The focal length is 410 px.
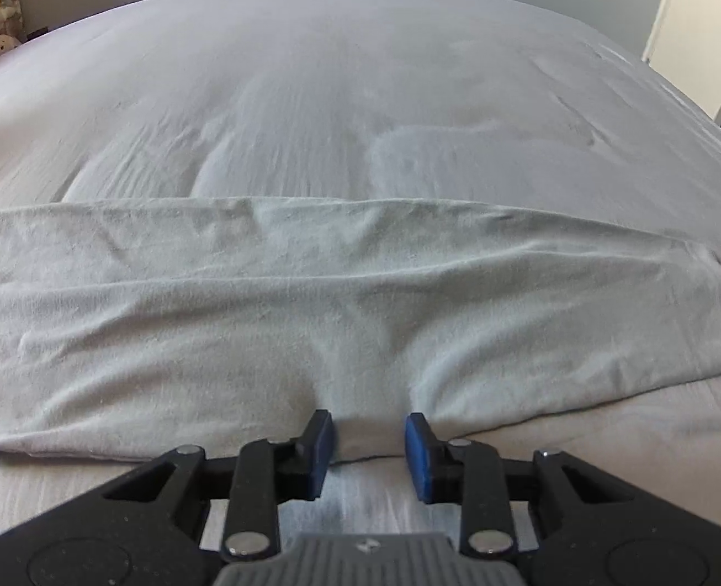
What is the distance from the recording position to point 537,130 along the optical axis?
0.311 m

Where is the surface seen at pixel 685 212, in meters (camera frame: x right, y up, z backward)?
(0.280, 0.076, -0.269)

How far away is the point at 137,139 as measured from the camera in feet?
0.917

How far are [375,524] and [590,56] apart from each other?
734 millimetres

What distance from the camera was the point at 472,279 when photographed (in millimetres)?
204

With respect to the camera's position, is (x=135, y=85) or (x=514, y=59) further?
(x=514, y=59)

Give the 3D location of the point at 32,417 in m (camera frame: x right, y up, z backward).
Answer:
(-0.156, -0.055, -0.142)

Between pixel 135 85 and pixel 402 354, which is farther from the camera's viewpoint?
pixel 135 85

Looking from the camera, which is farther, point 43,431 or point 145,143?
point 145,143

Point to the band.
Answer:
(323, 295)

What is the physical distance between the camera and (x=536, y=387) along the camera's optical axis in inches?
6.62

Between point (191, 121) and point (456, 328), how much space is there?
10.36 inches

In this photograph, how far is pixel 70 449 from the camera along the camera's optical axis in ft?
0.445

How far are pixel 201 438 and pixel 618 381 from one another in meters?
0.193

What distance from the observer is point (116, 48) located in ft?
1.488

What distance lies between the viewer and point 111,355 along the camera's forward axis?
0.544ft

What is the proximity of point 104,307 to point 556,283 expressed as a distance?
23.8 centimetres

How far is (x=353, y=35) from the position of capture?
1.428 ft
